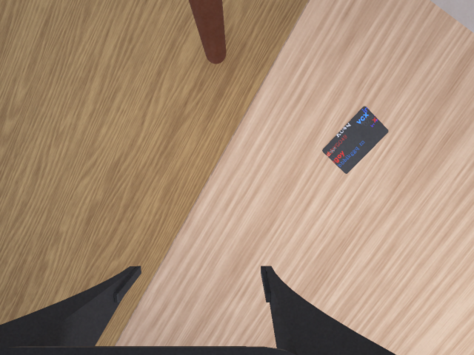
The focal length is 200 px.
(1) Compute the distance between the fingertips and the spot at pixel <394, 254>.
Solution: Approximately 35.4 cm.
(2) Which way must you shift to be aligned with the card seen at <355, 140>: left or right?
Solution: Right.
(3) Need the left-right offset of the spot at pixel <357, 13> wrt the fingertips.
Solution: Right 17.9 cm.
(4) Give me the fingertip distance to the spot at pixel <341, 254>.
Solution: Approximately 29.0 cm.
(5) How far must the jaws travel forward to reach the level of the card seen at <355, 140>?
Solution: Approximately 19.1 cm.
